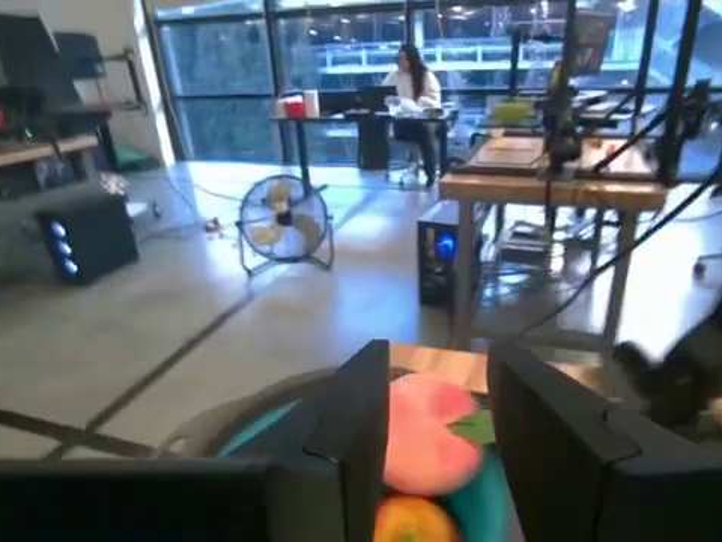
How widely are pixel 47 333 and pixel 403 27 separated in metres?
3.445

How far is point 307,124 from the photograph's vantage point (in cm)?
436.6

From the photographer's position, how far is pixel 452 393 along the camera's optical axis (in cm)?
29.2

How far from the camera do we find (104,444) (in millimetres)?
1859

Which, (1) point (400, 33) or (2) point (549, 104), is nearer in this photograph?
(2) point (549, 104)

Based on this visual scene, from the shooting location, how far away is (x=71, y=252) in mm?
3091

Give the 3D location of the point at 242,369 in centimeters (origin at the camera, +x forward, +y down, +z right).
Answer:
(223.2, 44.3, -52.4)

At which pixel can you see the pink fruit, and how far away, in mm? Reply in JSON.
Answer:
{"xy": [429, 429], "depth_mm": 271}

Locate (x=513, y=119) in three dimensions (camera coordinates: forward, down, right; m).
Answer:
(2.060, -0.653, 0.661)

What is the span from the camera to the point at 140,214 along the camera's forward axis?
388.9cm

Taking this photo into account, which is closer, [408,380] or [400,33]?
[408,380]

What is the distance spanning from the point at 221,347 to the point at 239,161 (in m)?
3.170

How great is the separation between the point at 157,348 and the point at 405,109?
2.489m

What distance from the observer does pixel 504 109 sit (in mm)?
2087

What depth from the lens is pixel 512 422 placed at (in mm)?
86

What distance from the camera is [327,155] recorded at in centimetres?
450.6

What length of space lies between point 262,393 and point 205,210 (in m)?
4.037

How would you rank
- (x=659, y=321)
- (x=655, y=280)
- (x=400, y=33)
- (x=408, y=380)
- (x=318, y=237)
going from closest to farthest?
(x=408, y=380), (x=659, y=321), (x=655, y=280), (x=318, y=237), (x=400, y=33)
